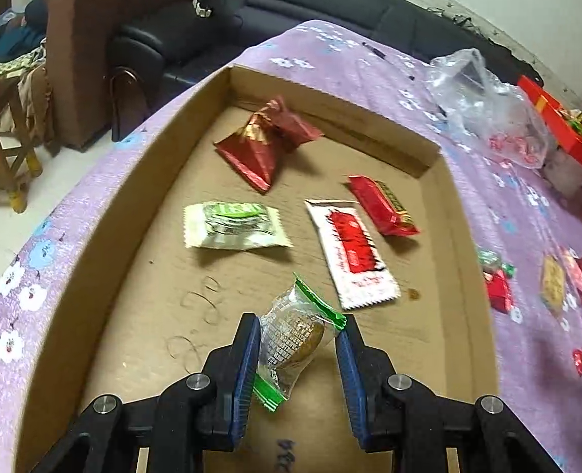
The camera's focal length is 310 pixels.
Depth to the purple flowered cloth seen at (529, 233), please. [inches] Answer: about 12 inches
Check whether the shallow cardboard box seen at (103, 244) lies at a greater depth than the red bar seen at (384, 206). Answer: no
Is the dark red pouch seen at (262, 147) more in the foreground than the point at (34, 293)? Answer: no
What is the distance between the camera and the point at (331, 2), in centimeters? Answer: about 114 centimeters
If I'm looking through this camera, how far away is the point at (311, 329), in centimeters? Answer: about 12 centimeters
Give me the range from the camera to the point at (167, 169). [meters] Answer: about 0.17 meters
